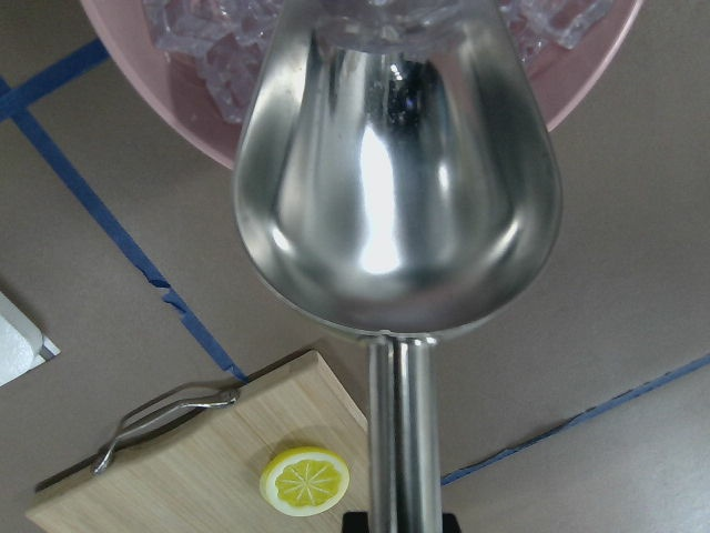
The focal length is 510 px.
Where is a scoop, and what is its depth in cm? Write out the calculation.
Position in the image: (397, 183)
Edge pixels: (255, 266), (540, 266)
Apparent size = 540 - 255 = 285 px
Actual size ~ 7.1 cm
Distance = focal length * actual size / apparent size = 510 * 7.1 / 285 = 12.7 cm
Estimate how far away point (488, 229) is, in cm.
12.3
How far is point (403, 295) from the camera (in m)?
0.12
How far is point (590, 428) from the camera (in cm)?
43.4
